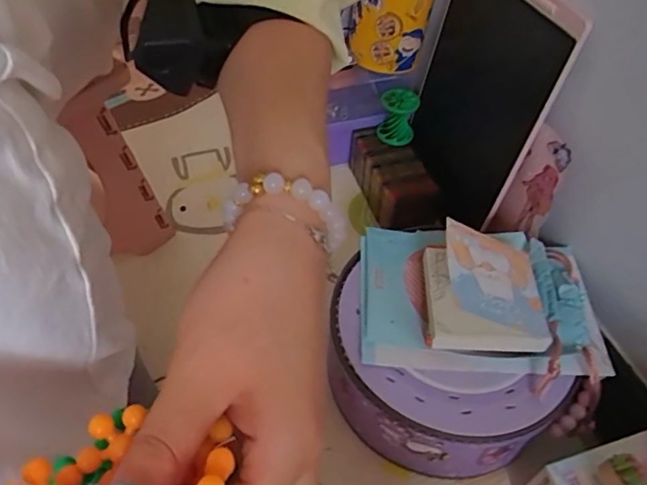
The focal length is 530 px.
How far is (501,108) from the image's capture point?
553 millimetres

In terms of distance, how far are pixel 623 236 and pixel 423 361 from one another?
0.17 meters

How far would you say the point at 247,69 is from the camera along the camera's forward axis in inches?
10.07

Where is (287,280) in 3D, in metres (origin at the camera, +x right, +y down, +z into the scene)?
(-0.013, 0.014, 0.192)

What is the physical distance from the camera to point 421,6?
22.72 inches

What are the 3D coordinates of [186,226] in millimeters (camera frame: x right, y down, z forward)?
(-163, -19, 629)

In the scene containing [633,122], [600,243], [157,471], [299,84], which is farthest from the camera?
[600,243]

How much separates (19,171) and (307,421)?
132 mm

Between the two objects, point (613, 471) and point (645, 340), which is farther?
point (645, 340)

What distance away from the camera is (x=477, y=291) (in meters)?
0.39

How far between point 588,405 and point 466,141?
322 millimetres

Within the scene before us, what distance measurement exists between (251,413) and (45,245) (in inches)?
4.22

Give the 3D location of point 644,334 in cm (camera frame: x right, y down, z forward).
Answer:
(26.3, 7.5, 43.2)

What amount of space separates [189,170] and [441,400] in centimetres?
45.0

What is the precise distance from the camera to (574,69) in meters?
0.42

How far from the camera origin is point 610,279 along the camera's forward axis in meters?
0.44

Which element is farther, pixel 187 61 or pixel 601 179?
pixel 601 179

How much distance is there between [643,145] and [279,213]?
0.806 feet

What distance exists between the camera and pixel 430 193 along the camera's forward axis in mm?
583

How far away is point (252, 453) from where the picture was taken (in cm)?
17.2

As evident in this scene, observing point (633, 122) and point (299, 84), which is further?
point (633, 122)

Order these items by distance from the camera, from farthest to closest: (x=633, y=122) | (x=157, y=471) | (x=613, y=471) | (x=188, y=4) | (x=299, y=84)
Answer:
(x=613, y=471)
(x=633, y=122)
(x=188, y=4)
(x=299, y=84)
(x=157, y=471)

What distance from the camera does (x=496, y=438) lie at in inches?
14.74
